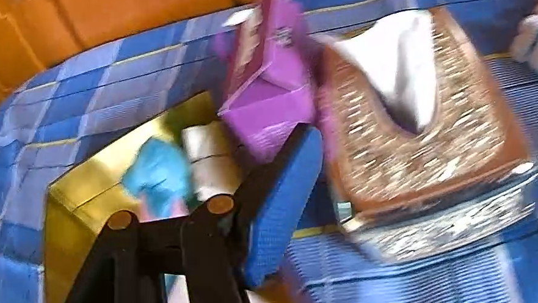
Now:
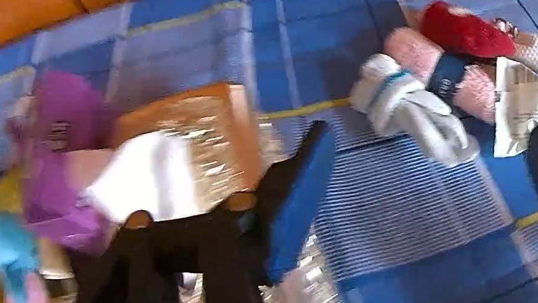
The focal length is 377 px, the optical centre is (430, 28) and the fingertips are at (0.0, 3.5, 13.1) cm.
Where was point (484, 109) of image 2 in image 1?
out of view
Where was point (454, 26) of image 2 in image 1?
out of view
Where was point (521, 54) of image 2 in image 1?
out of view
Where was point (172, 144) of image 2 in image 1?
[420, 20]
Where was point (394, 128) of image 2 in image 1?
out of view
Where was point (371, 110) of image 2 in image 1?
[531, 53]
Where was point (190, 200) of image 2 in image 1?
[429, 68]
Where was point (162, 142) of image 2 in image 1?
[411, 18]
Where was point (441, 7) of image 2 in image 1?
out of view
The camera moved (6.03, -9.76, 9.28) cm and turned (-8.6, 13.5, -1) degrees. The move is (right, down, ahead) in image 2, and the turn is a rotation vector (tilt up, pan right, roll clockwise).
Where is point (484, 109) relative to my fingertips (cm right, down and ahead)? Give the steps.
Same point in image 1: out of view, so can't triangulate
Depth by eye ≈ 30.8 cm
Right of the camera ≈ 4.5 cm
Down from the camera ≈ 6.8 cm
From the fingertips = (right, down, depth) − fingertips = (4.5, 6.8, 30.8) − (0.0, 3.5, 13.1) = (4.5, 3.3, 17.7) cm
If I closed now, would that point be between the fingertips? no
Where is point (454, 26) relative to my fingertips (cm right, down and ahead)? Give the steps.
Same point in image 1: out of view, so can't triangulate
Depth by eye ≈ 33.4 cm
Right of the camera = (x − centre x) × depth / focal length = (454 − 430) × 33.4 / 377 = 2.1 cm
Down from the camera = (y − centre y) × depth / focal length = (26 − 28) × 33.4 / 377 = -0.2 cm
From the fingertips = (right, down, depth) − fingertips = (2.1, -0.2, 33.4) − (0.0, 3.5, 13.1) = (2.1, -3.7, 20.3) cm
If I closed now, would that point be between the fingertips? no
